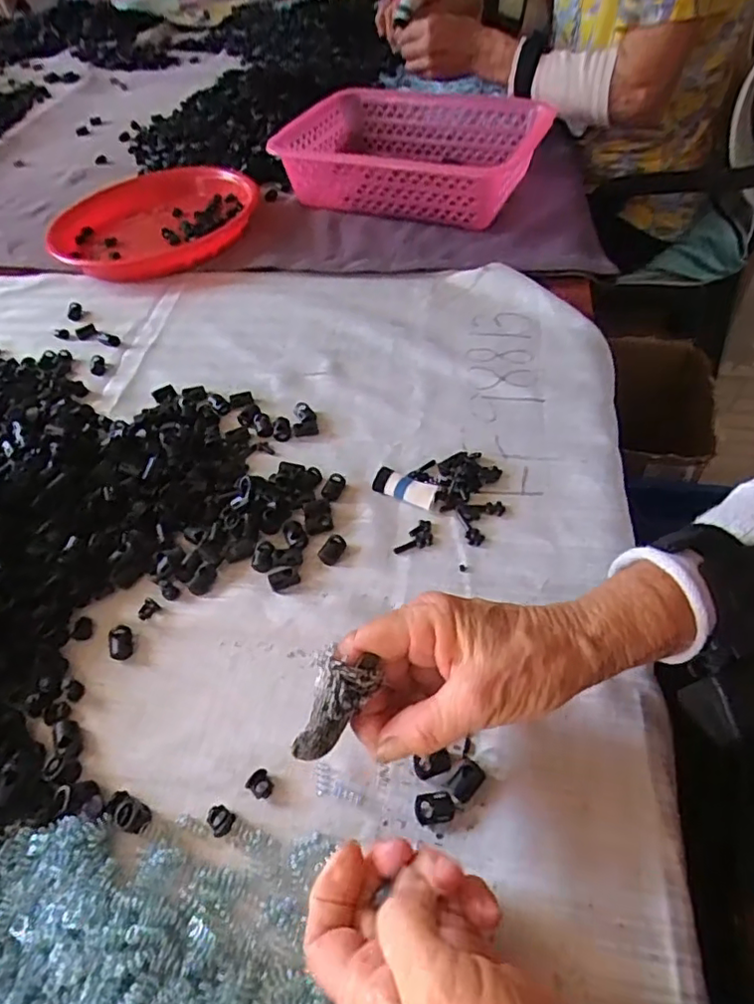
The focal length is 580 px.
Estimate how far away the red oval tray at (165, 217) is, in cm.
69.4
